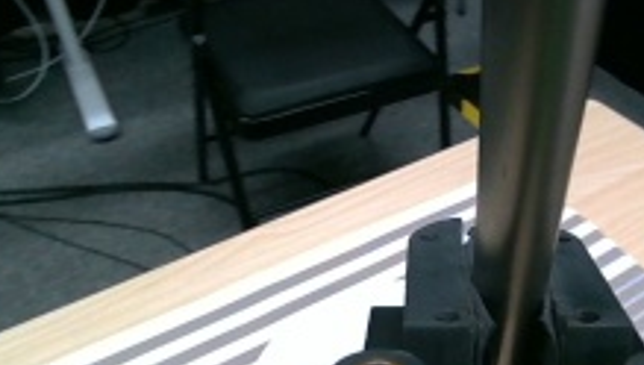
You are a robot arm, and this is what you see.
I want the depth gap: how far behind the surface at x=430, y=266 is the surface at x=219, y=104?
(A) 54 cm
(B) 196 cm
(C) 103 cm
(C)

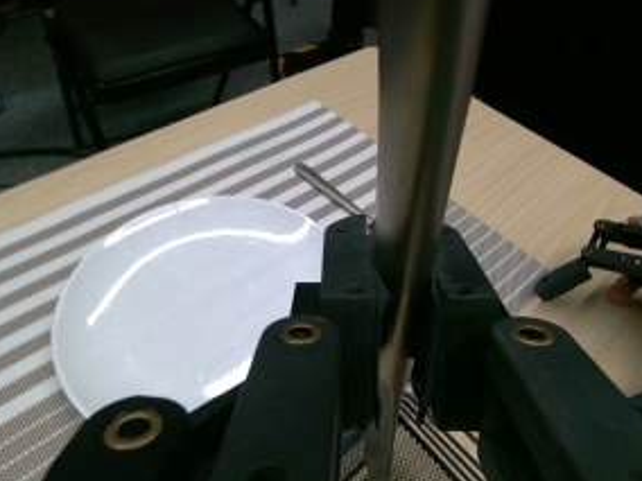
I want the depth gap: how far behind the surface at x=295, y=107 is the surface at x=166, y=95?
(A) 71 cm
(B) 46 cm
(C) 172 cm
(D) 111 cm
(D)

